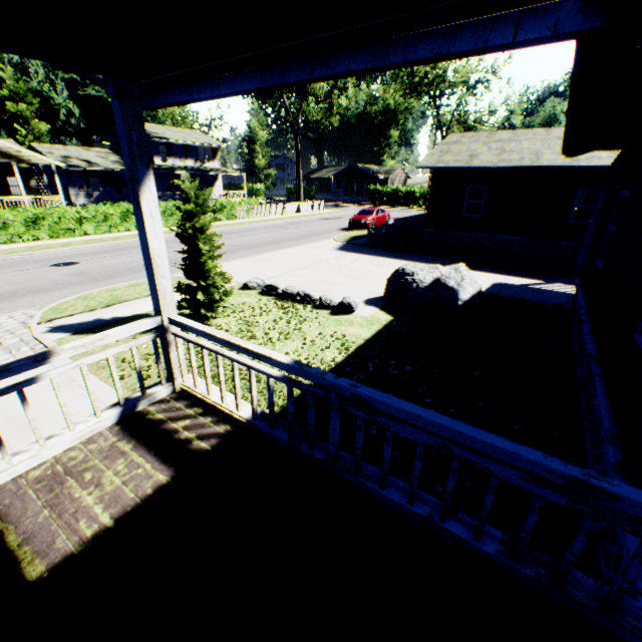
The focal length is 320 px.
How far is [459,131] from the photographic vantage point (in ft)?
232

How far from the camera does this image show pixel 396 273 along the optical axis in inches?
405

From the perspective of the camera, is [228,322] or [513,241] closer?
[228,322]

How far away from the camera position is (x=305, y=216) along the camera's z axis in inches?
1387

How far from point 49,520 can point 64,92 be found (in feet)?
210

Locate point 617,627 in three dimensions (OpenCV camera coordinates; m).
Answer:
(1.87, 1.94, 2.03)

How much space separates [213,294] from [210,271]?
63 cm

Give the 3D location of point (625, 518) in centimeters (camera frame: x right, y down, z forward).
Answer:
(177, 114, 186)

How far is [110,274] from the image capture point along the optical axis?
1306 cm

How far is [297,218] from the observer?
33.2 metres

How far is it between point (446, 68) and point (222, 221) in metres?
44.8

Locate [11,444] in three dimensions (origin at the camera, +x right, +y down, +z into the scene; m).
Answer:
(-4.56, 1.82, 4.73)

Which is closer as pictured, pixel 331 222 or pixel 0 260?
pixel 0 260

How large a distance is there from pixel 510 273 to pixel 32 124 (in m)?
58.4

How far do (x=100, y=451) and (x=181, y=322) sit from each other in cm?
156

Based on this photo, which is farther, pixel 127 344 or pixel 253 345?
pixel 127 344

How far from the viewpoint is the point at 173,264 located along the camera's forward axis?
14.7m

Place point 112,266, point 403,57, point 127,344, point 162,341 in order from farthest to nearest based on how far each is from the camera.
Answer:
point 112,266 > point 162,341 > point 127,344 > point 403,57

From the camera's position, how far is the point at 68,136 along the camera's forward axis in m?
50.3

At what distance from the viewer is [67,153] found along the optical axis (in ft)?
114

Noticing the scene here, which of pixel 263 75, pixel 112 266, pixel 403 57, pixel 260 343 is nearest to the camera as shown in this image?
pixel 403 57

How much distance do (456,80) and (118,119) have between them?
59.6 meters

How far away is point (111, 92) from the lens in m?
3.03
